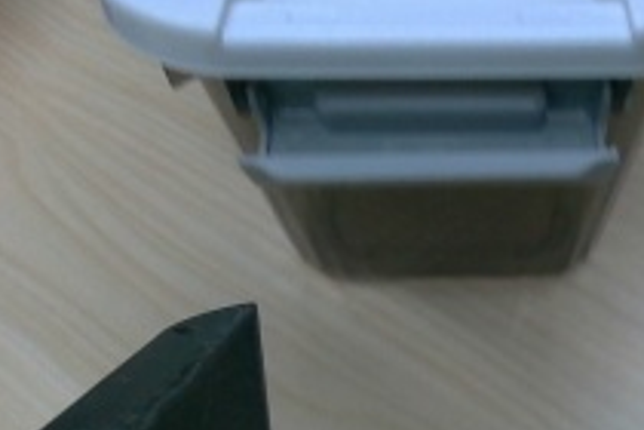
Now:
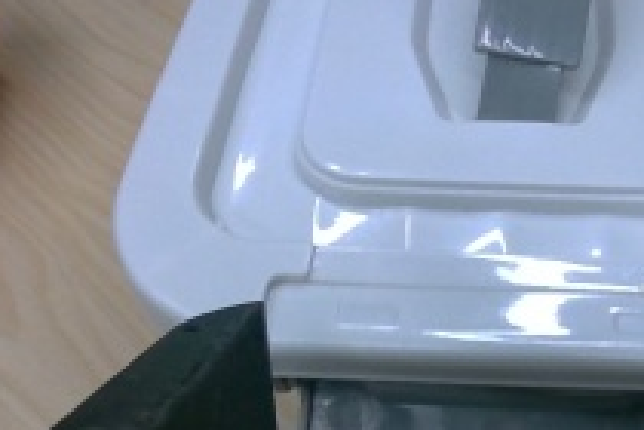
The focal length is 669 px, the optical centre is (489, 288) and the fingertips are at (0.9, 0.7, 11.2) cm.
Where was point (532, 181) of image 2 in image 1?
out of view
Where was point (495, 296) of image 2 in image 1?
[420, 6]
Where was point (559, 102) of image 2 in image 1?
out of view
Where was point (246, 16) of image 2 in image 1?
out of view
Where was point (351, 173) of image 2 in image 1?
out of view
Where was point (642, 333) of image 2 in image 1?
[541, 23]
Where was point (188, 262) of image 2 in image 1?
out of view
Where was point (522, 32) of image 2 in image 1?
out of view
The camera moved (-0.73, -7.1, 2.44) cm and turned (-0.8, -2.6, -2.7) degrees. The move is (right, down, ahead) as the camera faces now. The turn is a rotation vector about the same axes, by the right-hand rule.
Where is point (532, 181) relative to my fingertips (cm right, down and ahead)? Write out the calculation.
Same point in image 1: out of view, so can't triangulate
Depth ≈ 14.5 cm
Right of the camera = (x - centre x) × depth / focal length = (532 - 489) × 14.5 / 669 = 0.9 cm
Down from the camera = (y - centre y) × depth / focal length = (181 - 288) × 14.5 / 669 = -2.3 cm
From the fingertips = (right, down, depth) - fingertips = (0.9, -2.3, 14.5) - (0.9, 0.7, 11.2) = (0.0, -3.0, 3.3) cm
Between the fingers? no
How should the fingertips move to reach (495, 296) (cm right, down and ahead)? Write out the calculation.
Same point in image 1: (420, 6)
Lens distortion: small
With the camera's turn undone = (420, 6) rotated by (0.8, 2.6, 2.7) degrees = (464, -6)
Parallax in y = -6 - 296 = -302 px
Pixels from centre = -6 - 288 = -294 px
Depth = (focal length × move down - pixels from centre × move ahead) / parallax = (669 × (-7.1) - (-294) × 2.44) / (-302) = (-4749.9 - (-717.36)) / (-302) = -4032.54 / (-302) = 13.4 cm
Right of the camera = (x - centre x) × depth / focal length = (495 - 489) × 13.4 / 669 = 0.1 cm
Down from the camera = (y - centre y) × depth / focal length = (296 - 288) × 13.4 / 669 = 0.2 cm
From the fingertips = (right, down, depth) - fingertips = (0.1, 0.2, 13.4) - (0.9, 0.7, 11.2) = (-0.8, -0.5, 2.2) cm
Between the fingers? no
